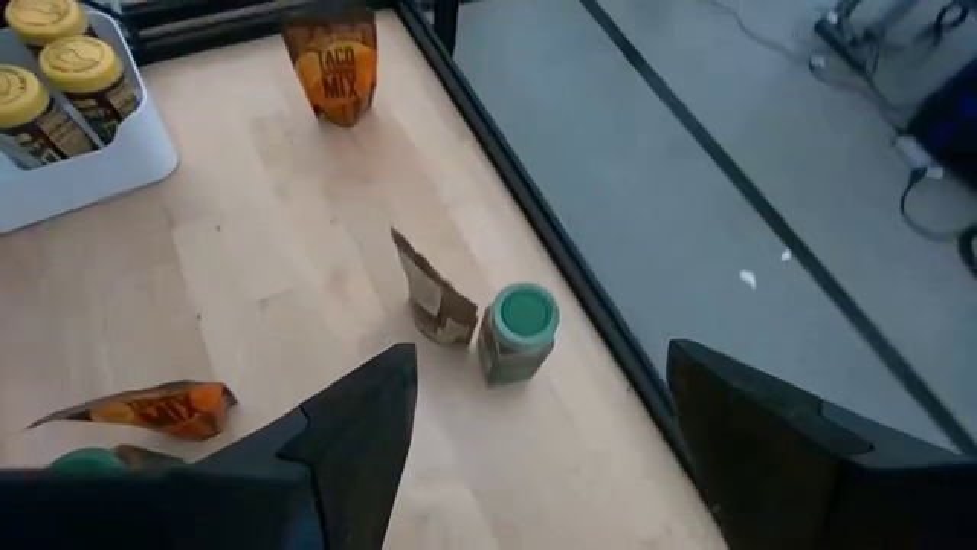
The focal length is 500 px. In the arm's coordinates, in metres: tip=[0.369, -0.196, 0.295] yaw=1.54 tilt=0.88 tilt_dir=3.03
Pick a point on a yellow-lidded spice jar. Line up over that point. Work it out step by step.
Yellow-lidded spice jar: pixel (80, 60)
Spot straight below the gripper: (466, 498)
Gap right in the image ≈ -0.304 m
Gap up in the image ≈ 0.282 m
Image right, in the arm's axes = (cos(yaw), sin(yaw)) = (cos(1.54), sin(1.54)) = (0.031, 1.000)
Image up, in the arm's axes = (-sin(yaw), cos(yaw)) = (-1.000, 0.031)
Move = gap right × image right + gap up × image up = -0.304 × (0.031, 1.000) + 0.282 × (-1.000, 0.031) = (-0.291, -0.295) m
New position = tip + move = (0.369, -0.196) + (-0.291, -0.295) = (0.078, -0.491) m
Length of the move = √((-0.291)² + (-0.295)²) = 0.414 m
Lined up already (within 0.02 m)? 0.414 ≥ 0.02, so no
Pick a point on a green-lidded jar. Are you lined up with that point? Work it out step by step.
Green-lidded jar: pixel (521, 321)
Spot straight below the gripper: (466, 498)
Gap right in the image ≈ 0.027 m
Gap up in the image ≈ 0.096 m
Image right, in the arm's axes = (cos(yaw), sin(yaw)) = (cos(1.54), sin(1.54)) = (0.031, 1.000)
Image up, in the arm's axes = (-sin(yaw), cos(yaw)) = (-1.000, 0.031)
Move = gap right × image right + gap up × image up = 0.027 × (0.031, 1.000) + 0.096 × (-1.000, 0.031) = (-0.095, 0.030) m
New position = tip + move = (0.369, -0.196) + (-0.095, 0.030) = (0.274, -0.166) m
Length of the move = √((-0.095)² + 0.030²) = 0.100 m
Lined up (within 0.02 m)? 0.100 ≥ 0.02, so no
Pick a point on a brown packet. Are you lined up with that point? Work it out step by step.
Brown packet: pixel (330, 32)
Spot straight below the gripper: (466, 498)
Gap right in the image ≈ -0.134 m
Gap up in the image ≈ 0.352 m
Image right, in the arm's axes = (cos(yaw), sin(yaw)) = (cos(1.54), sin(1.54)) = (0.031, 1.000)
Image up, in the arm's axes = (-sin(yaw), cos(yaw)) = (-1.000, 0.031)
Move = gap right × image right + gap up × image up = -0.134 × (0.031, 1.000) + 0.352 × (-1.000, 0.031) = (-0.356, -0.123) m
New position = tip + move = (0.369, -0.196) + (-0.356, -0.123) = (0.013, -0.319) m
Length of the move = √((-0.356)² + (-0.123)²) = 0.377 m
Lined up (within 0.02 m)? 0.377 ≥ 0.02, so no
